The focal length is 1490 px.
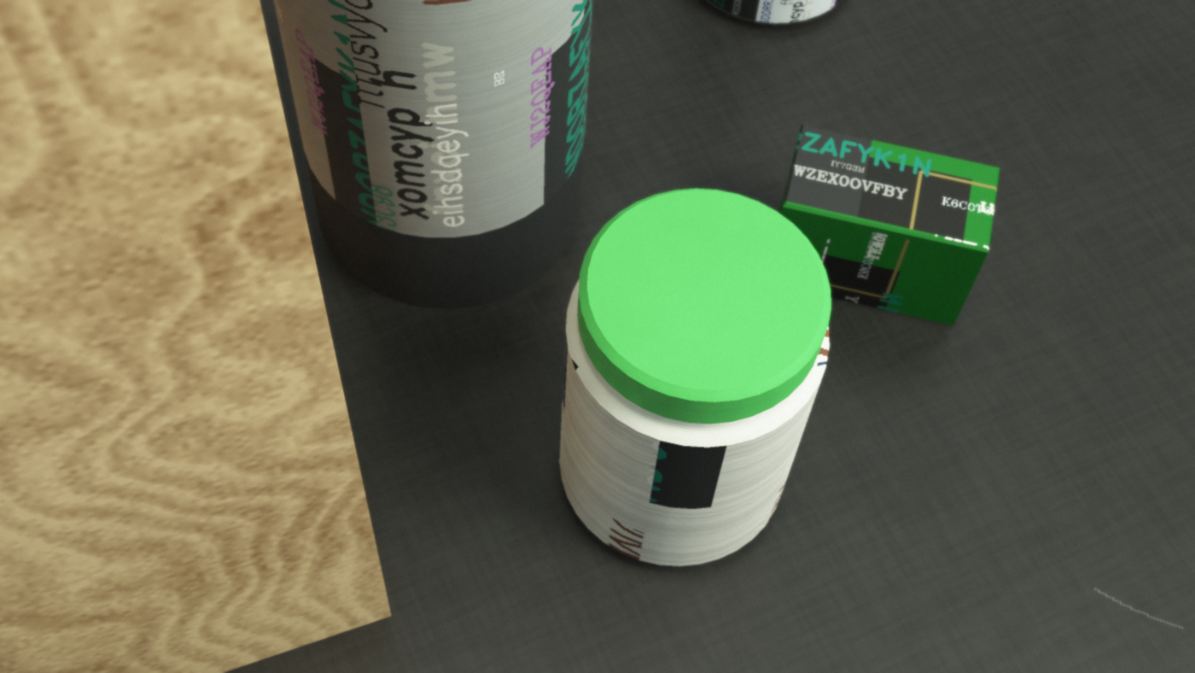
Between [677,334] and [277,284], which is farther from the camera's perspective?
[677,334]

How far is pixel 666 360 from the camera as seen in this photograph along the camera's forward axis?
353mm

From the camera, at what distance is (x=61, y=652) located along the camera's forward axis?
36.5 cm

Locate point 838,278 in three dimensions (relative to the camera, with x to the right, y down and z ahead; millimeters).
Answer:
(77, -18, 475)

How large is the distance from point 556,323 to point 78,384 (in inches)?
8.60

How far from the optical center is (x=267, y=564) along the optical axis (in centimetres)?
36.6

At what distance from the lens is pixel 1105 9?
557 mm

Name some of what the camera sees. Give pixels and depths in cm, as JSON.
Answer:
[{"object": "jar", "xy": [690, 373], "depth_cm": 35.1}]

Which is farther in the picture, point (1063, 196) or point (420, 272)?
point (1063, 196)

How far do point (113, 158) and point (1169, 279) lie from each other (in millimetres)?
375

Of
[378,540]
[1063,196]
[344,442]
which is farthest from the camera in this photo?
[1063,196]

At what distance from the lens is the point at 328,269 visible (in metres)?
0.483

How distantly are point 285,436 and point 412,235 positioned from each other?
0.136 metres

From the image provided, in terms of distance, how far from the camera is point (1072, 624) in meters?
0.431

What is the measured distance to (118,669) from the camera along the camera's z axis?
0.386 metres

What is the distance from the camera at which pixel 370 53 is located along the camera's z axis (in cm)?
37.7

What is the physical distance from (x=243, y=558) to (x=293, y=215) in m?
0.131

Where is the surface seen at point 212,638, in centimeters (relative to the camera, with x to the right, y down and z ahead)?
(-10.1, 7.9, 39.1)
